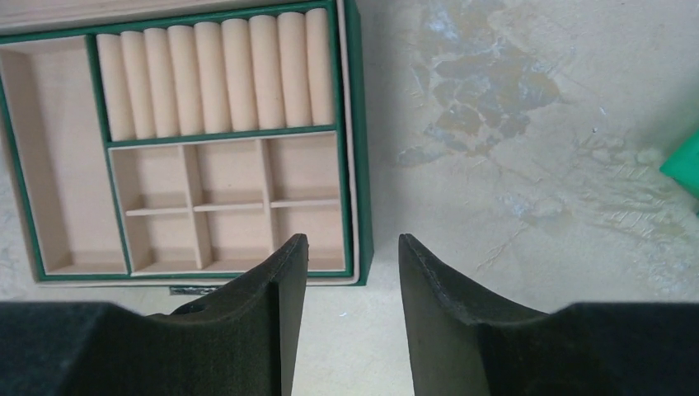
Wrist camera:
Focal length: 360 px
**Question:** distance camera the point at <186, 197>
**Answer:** 22.0 cm.

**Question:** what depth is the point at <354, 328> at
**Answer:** 28.4 cm.

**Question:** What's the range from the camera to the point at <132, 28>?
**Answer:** 20.5 cm.

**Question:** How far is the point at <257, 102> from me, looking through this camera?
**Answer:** 21.1 cm.

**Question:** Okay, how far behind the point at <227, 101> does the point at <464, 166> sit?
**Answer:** 4.4 cm.

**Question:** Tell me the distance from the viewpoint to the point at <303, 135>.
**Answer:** 20.4 cm.

